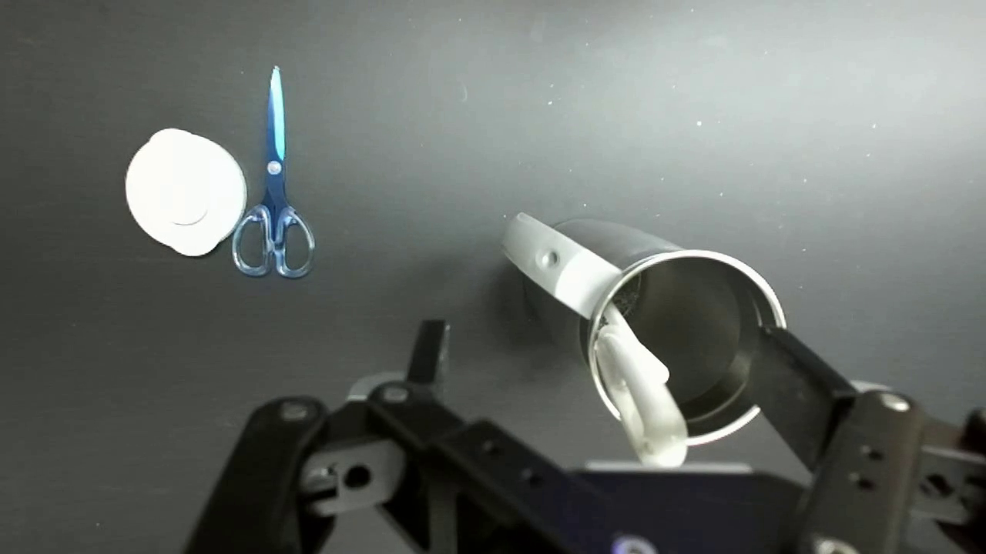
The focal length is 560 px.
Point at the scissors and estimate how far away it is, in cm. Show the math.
Pixel: (272, 212)
Edges: (273, 68), (273, 268)
Apparent size = 268 - 68 = 200 px
Actual size: about 15.5 cm
Depth = focal length * actual size / apparent size = 560 * 15.5 / 200 = 43.4 cm
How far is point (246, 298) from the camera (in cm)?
46.0
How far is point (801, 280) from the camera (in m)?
0.479
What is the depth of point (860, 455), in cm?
9.1
